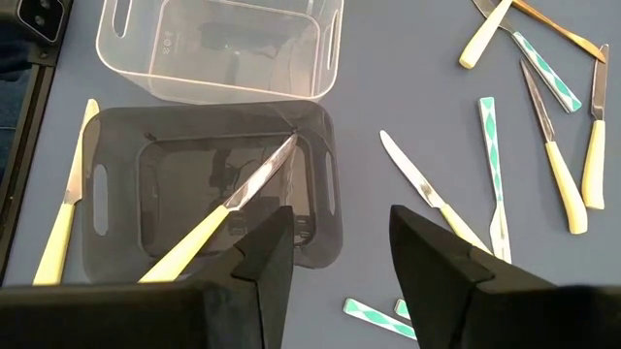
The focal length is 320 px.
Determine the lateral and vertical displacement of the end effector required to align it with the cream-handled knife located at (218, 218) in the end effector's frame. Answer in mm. Go 91 mm to the left and 80 mm down.
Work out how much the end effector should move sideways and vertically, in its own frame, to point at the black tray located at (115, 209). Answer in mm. In the gripper's frame, pointing the fingers straight at the black tray located at (115, 209) calls for a shift of 199 mm to the left and 85 mm down.
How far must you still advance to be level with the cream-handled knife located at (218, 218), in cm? Estimated 15.2 cm.
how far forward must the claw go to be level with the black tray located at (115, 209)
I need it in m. 0.178 m.
